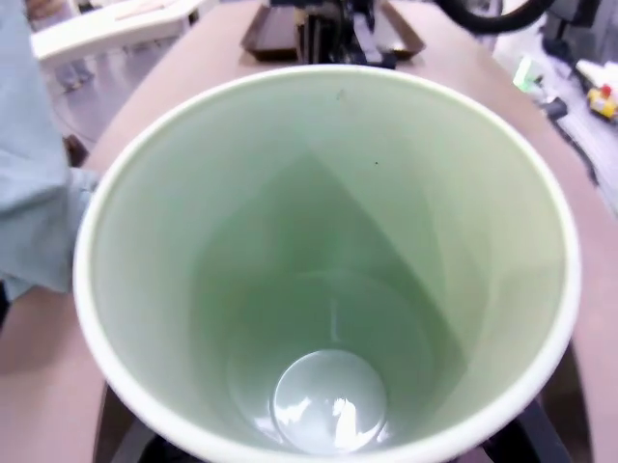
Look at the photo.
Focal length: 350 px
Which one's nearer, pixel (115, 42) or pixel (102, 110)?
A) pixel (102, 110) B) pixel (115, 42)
B) pixel (115, 42)
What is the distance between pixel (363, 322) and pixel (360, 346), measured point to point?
0.015m
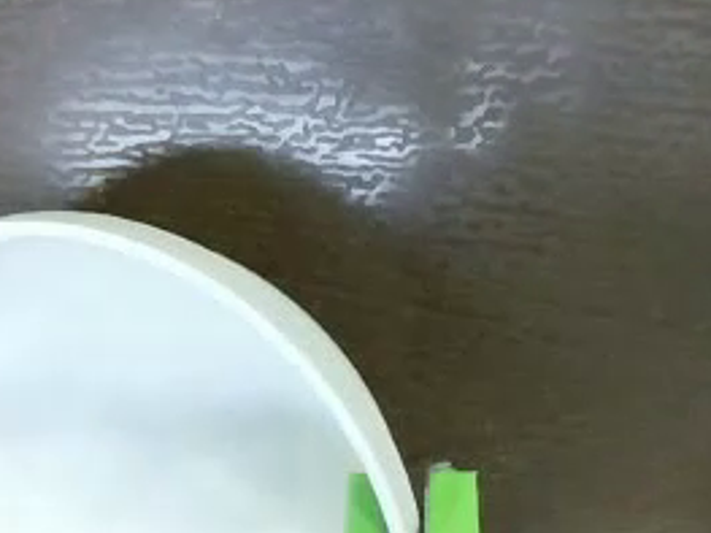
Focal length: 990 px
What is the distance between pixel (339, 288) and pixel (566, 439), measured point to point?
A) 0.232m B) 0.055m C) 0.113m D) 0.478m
B) 0.055m
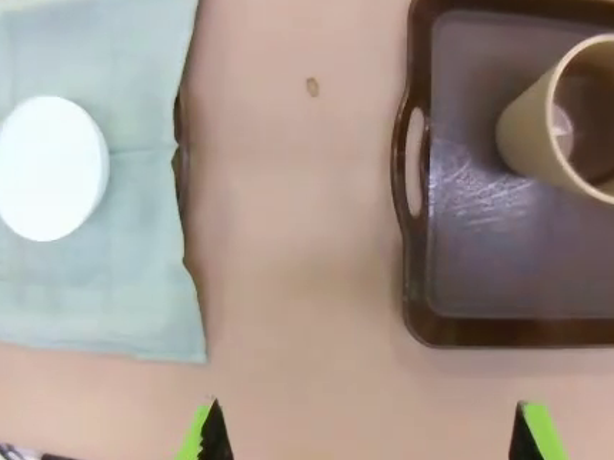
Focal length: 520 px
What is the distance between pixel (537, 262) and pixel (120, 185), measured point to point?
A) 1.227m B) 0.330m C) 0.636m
B) 0.330m
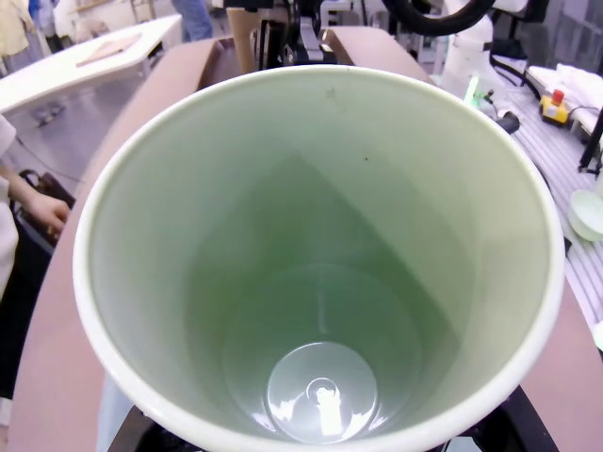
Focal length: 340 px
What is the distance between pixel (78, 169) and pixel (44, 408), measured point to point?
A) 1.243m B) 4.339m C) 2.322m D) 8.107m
C) 2.322m
